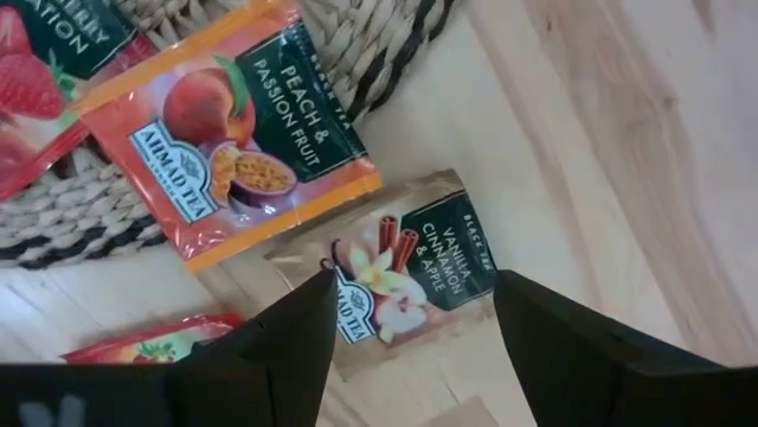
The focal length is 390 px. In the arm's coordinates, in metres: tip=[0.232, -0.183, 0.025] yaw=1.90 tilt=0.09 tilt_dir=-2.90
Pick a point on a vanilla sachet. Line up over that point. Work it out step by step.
Vanilla sachet: pixel (409, 272)
Going straight down, the gripper lands at: (407, 238)
Gap right in the image ≈ 0.001 m
Gap up in the image ≈ -0.014 m
Image right, in the arm's axes = (cos(yaw), sin(yaw)) = (cos(1.90), sin(1.90)) = (-0.323, 0.946)
Image up, in the arm's axes = (-sin(yaw), cos(yaw)) = (-0.946, -0.323)
Move = gap right × image right + gap up × image up = 0.001 × (-0.323, 0.946) + (-0.014) × (-0.946, -0.323) = (0.013, 0.005) m
New position = tip + move = (0.232, -0.183) + (0.013, 0.005) = (0.245, -0.178) m
Distance to move = √(0.013² + 0.005²) = 0.014 m
Lined up before moving (within 0.02 m)? 0.014 < 0.02, so yes
